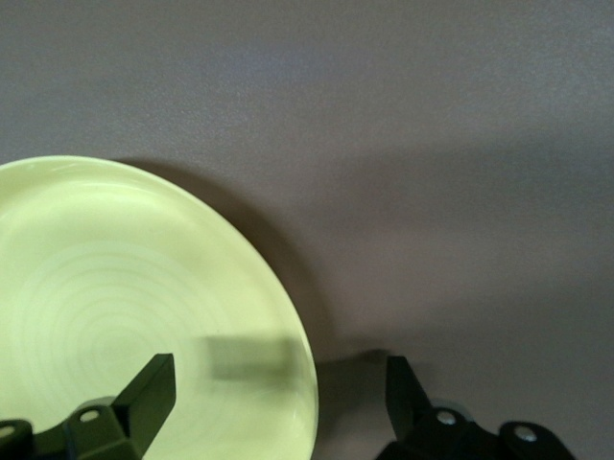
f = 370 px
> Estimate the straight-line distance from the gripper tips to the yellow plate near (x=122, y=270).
8.1 cm
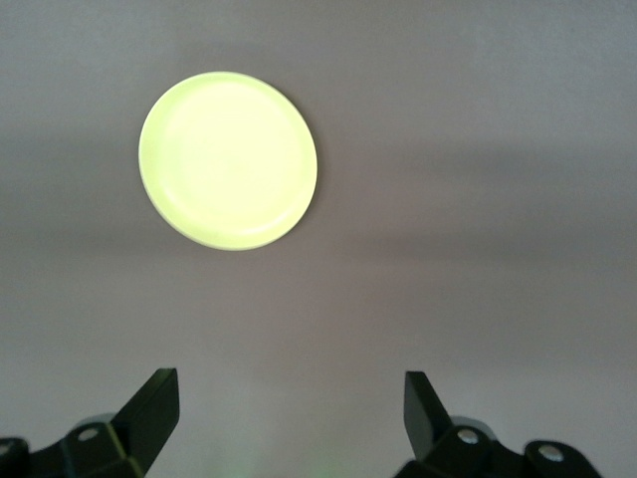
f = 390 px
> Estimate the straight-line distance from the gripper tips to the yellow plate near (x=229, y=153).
30.2 cm
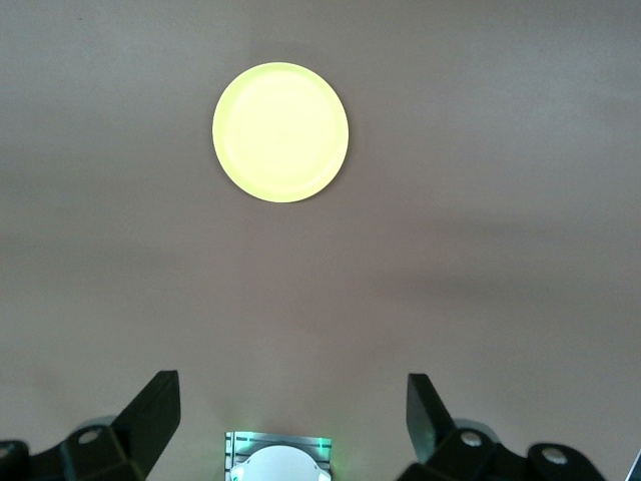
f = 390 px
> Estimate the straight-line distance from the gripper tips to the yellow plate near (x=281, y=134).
43.4 cm
